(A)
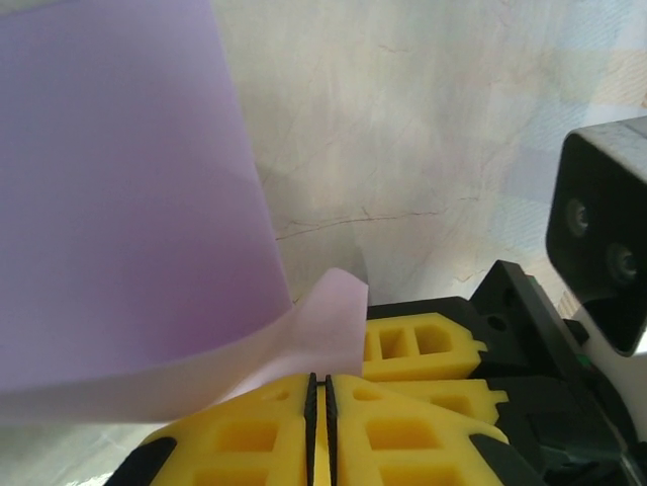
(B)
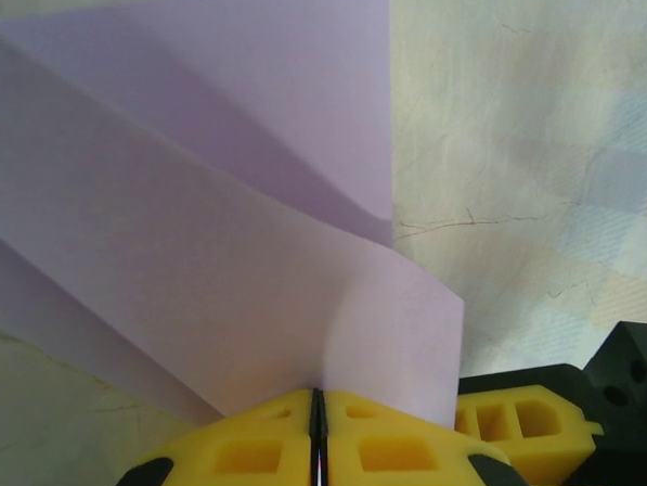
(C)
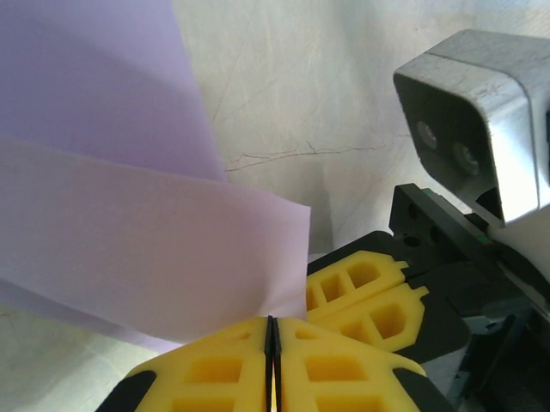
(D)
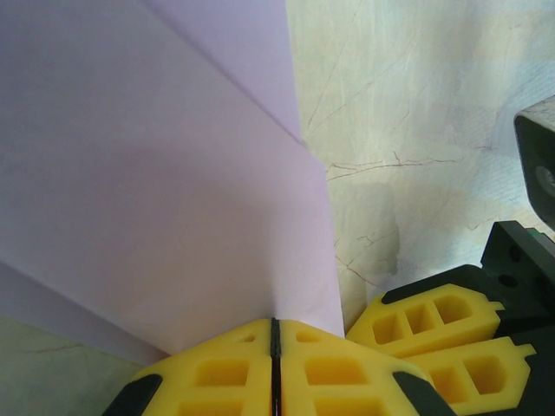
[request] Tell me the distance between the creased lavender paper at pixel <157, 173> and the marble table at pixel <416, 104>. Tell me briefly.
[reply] Around 9.2 centimetres.
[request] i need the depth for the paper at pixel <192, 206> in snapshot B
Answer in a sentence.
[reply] That's 6.8 centimetres.
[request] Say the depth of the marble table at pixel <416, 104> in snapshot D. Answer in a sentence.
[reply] The marble table at pixel <416, 104> in snapshot D sits about 11.4 centimetres away.
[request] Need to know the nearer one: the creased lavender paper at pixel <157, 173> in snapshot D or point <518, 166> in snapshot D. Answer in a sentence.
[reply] I'd say the creased lavender paper at pixel <157, 173> in snapshot D.
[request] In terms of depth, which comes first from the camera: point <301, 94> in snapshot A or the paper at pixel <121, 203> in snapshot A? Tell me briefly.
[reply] The paper at pixel <121, 203> in snapshot A, I think.
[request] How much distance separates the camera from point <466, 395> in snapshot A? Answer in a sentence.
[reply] It's roughly 10.1 centimetres from the lens.
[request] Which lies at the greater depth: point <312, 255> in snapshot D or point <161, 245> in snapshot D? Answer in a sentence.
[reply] It's point <312, 255> in snapshot D.
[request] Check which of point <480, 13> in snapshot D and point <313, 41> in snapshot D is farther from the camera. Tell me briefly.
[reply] Point <480, 13> in snapshot D.
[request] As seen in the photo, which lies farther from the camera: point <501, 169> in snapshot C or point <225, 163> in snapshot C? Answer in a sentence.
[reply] Point <225, 163> in snapshot C is more distant.
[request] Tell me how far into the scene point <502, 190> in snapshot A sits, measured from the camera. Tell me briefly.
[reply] 23.2 centimetres or so.
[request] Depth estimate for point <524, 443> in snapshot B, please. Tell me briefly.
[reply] 11.3 centimetres from the camera.
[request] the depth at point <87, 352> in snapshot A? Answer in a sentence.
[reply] It's 7.7 centimetres away.
